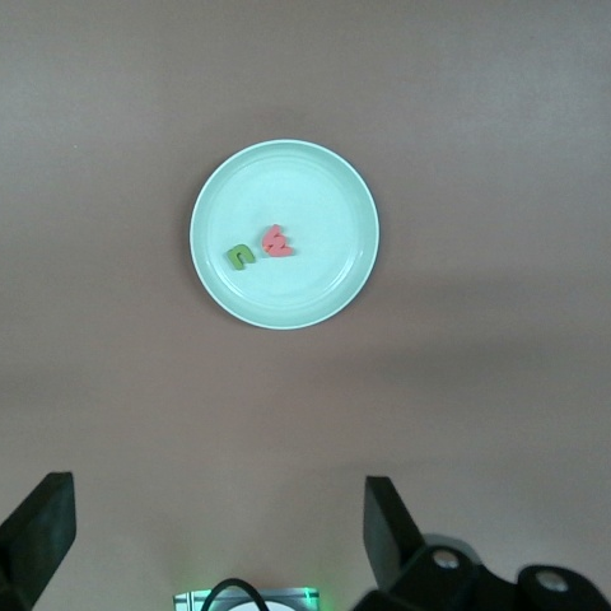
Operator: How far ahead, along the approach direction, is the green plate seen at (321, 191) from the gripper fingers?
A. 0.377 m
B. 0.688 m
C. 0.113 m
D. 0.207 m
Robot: A
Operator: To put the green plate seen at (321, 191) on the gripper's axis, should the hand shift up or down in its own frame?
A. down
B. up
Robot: B
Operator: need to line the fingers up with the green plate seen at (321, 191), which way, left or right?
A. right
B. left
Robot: A
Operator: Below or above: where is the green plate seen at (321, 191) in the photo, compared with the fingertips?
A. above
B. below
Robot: A
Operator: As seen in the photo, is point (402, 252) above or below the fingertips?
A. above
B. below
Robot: A
